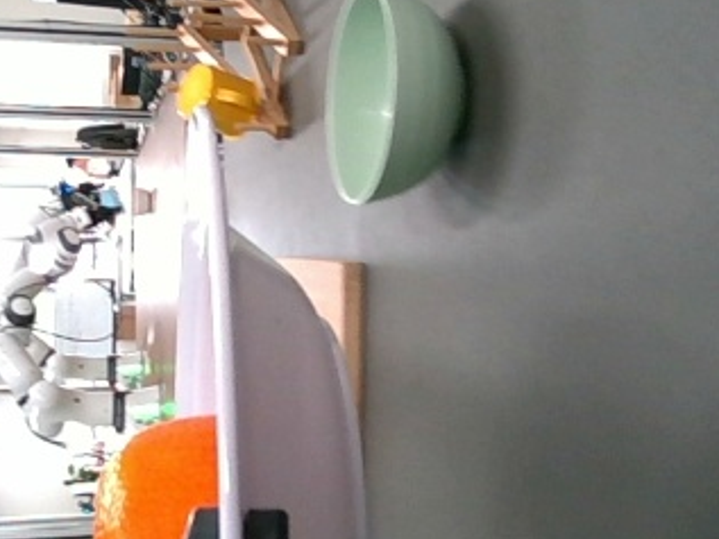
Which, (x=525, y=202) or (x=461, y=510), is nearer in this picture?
(x=525, y=202)

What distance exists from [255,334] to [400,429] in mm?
453

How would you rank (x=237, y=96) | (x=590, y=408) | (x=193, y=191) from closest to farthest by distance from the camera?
(x=193, y=191)
(x=590, y=408)
(x=237, y=96)

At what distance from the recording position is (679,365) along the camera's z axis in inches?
13.27

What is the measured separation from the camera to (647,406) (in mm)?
355

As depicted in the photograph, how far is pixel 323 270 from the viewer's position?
2.542ft

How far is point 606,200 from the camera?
0.385 meters

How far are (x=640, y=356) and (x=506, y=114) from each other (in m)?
0.167

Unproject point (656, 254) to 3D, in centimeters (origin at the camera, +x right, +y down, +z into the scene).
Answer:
(11.4, -0.6, 35.0)

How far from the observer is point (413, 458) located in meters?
0.601

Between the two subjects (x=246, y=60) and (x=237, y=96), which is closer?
(x=237, y=96)

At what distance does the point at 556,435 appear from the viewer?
42.2 cm

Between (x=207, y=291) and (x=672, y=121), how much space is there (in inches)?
7.73

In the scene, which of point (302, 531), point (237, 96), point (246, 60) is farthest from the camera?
point (246, 60)

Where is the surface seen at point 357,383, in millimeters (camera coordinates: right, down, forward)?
(-3, 94, 723)

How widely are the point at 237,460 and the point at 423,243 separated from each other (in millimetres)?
441

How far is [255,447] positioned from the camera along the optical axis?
17.1 centimetres

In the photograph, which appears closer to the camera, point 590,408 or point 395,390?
point 590,408

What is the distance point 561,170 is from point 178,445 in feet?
0.895

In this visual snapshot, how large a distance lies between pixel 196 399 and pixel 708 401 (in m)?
0.180

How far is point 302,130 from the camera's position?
90.8 cm

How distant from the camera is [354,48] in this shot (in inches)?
22.86

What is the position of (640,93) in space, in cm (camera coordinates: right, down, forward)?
(11.2, -7.0, 36.1)
